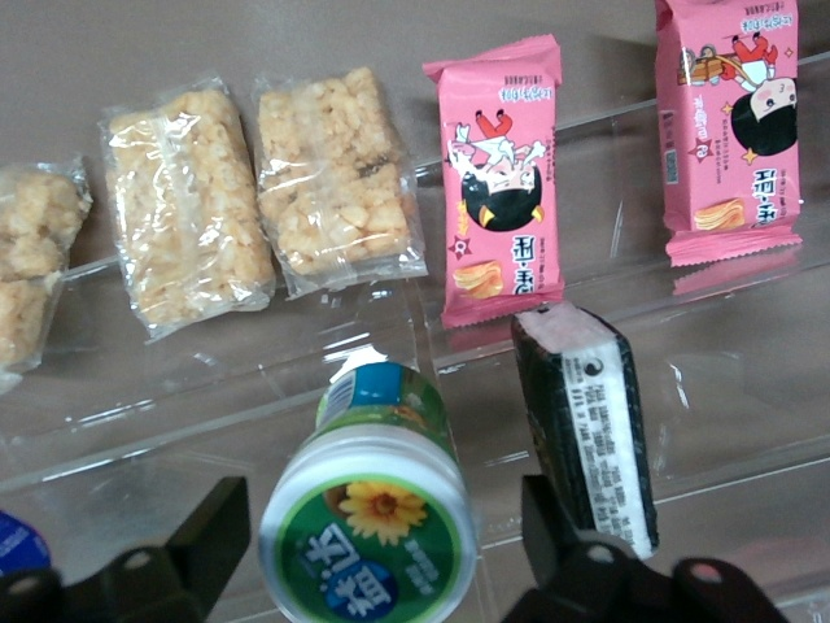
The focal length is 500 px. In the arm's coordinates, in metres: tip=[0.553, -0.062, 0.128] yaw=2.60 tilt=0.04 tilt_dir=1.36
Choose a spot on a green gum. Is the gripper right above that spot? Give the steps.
Green gum: pixel (370, 526)
Where the gripper would land: (389, 483)
Gap right in the picture ≈ -0.002 m
Gap up in the picture ≈ 0.008 m (measured parallel to the ground, though from here the point appears below the landing spot)
Picture right, in the arm's axes = (cos(yaw), sin(yaw)) = (cos(2.60), sin(2.60)) = (-0.857, 0.516)
Picture up, in the arm's axes = (-sin(yaw), cos(yaw)) = (-0.516, -0.857)
Move = gap right · picture right + gap up · picture up = -0.002 · (-0.857, 0.516) + 0.008 · (-0.516, -0.857) = (-0.002, -0.008) m
New position = tip + move = (0.553, -0.062) + (-0.002, -0.008) = (0.551, -0.070) m
Distance to move = √((-0.002)² + (-0.008)²) = 0.008 m
Lined up (within 0.02 m)? 0.008 < 0.02, so yes
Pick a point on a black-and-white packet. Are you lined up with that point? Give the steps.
Black-and-white packet: pixel (590, 430)
Where the gripper would land: (389, 483)
Gap right in the picture ≈ 0.060 m
Gap up in the picture ≈ 0.019 m
Picture right, in the arm's axes = (cos(yaw), sin(yaw)) = (cos(2.60), sin(2.60)) = (-0.857, 0.516)
Picture up, in the arm's axes = (-sin(yaw), cos(yaw)) = (-0.516, -0.857)
Move = gap right · picture right + gap up · picture up = 0.060 · (-0.857, 0.516) + 0.019 · (-0.516, -0.857) = (-0.061, 0.015) m
New position = tip + move = (0.553, -0.062) + (-0.061, 0.015) = (0.492, -0.047) m
Distance to move = √((-0.061)² + 0.015²) = 0.063 m
Lined up (within 0.02 m)? 0.063 ≥ 0.02, so no
